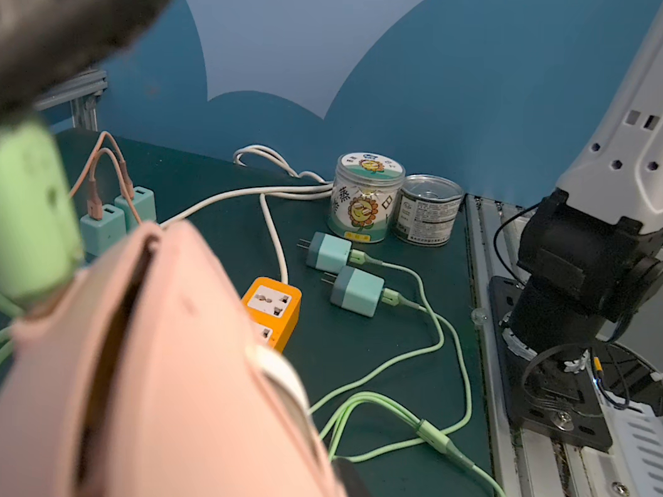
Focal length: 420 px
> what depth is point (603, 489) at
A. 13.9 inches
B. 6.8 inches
A
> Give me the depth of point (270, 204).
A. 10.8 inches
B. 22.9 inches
B
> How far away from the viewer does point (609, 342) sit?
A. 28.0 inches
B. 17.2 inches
B
